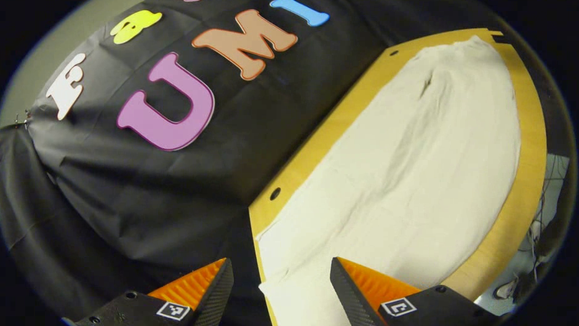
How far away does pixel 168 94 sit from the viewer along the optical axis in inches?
19.00

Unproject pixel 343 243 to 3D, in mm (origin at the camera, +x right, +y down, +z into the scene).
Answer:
(82, 136, 266)

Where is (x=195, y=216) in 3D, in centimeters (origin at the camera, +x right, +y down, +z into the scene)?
(-32.2, 20.2, 59.4)

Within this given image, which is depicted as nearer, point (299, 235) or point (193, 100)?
point (299, 235)

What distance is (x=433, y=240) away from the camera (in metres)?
0.157

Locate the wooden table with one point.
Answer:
(528, 155)

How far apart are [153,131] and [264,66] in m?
0.424

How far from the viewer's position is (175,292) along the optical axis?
0.237 feet

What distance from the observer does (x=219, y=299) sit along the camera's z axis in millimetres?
87

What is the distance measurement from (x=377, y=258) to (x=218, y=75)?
64.1 centimetres

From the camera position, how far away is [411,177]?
24.8 centimetres

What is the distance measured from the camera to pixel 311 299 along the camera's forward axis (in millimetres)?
220

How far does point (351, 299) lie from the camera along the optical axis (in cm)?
8.3

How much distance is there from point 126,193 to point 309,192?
57.5 centimetres

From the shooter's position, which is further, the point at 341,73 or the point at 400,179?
the point at 341,73

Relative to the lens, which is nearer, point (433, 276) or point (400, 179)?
point (433, 276)

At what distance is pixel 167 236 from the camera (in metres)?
0.534

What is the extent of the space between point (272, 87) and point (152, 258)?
79.8 cm
